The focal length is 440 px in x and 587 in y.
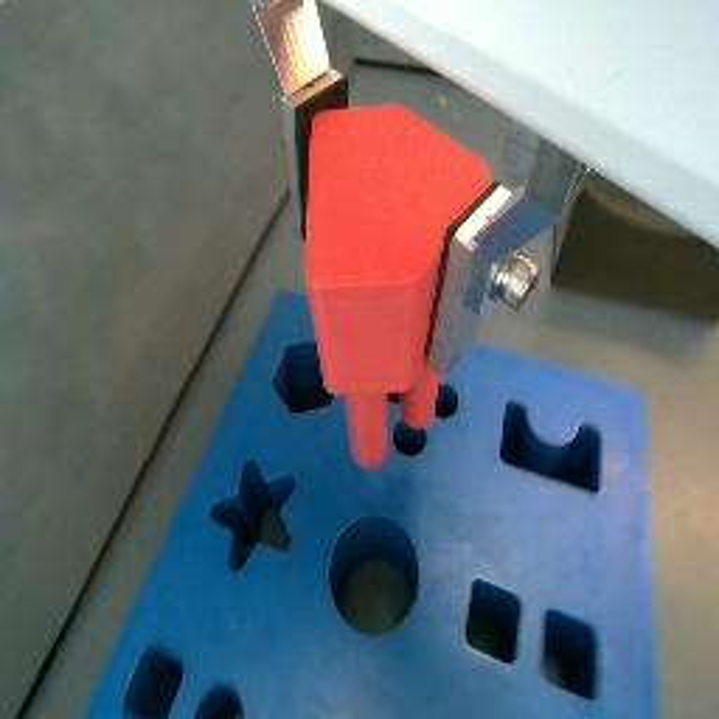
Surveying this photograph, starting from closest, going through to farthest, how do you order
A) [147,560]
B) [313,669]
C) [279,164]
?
[313,669] → [147,560] → [279,164]

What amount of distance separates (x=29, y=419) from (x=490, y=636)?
0.267 m

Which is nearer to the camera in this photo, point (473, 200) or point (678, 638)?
point (473, 200)

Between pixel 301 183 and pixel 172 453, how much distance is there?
213mm

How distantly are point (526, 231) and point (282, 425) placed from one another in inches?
6.87

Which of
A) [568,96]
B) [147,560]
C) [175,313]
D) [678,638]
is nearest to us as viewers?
[568,96]

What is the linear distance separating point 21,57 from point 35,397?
0.147m

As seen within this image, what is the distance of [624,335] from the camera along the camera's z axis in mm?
323

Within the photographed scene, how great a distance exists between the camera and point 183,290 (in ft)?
1.112

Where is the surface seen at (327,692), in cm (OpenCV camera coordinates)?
(-1.0, 10.6, 18.7)

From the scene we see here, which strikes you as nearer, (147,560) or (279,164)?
(147,560)

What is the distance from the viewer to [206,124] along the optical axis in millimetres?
369

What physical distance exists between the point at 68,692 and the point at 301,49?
0.273 meters

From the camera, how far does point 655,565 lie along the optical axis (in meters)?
0.247

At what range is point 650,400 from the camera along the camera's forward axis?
29.7cm

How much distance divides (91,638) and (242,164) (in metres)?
0.300

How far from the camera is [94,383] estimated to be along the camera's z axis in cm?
27.8

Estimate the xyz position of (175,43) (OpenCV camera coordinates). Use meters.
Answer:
(-0.139, -0.190, 0.346)

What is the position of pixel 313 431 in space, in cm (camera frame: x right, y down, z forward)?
(-2.1, 2.9, 24.8)

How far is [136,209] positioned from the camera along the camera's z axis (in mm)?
313

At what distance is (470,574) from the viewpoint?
0.206m

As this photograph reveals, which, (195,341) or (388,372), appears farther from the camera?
(195,341)

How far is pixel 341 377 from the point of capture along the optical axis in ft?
0.430
